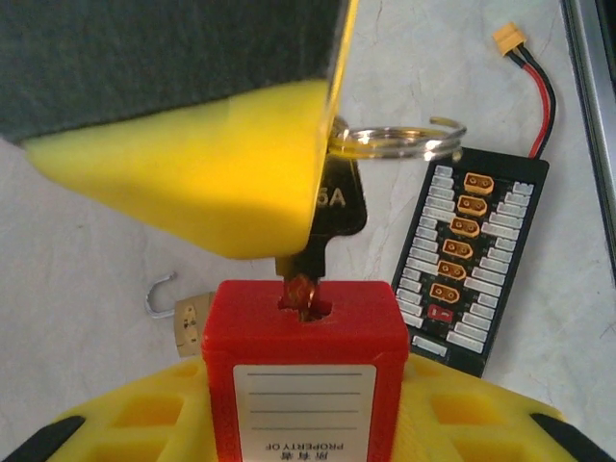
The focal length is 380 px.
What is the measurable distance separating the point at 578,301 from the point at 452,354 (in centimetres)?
7.8

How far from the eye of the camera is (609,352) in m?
0.208

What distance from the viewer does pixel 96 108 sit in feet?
0.118

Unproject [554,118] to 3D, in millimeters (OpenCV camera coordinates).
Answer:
(159, -71, 235)

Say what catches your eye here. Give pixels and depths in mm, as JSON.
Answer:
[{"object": "key", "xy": [342, 207], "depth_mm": 65}, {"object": "red padlock", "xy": [303, 332], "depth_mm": 67}]

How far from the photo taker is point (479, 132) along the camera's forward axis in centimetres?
25.3

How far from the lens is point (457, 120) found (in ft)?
0.856

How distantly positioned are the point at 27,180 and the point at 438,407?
56.3 cm

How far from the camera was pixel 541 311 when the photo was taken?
0.735ft

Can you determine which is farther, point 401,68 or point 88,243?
point 88,243

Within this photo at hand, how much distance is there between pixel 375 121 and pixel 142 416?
261 millimetres

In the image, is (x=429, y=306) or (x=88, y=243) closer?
(x=429, y=306)

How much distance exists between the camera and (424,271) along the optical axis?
0.785ft

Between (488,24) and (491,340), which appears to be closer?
(491,340)

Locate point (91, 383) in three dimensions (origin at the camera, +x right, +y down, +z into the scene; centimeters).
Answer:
(-21.2, 15.2, 37.7)

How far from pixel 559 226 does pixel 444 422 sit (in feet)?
0.667

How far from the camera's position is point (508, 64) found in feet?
0.825

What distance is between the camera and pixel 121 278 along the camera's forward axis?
1.242 ft
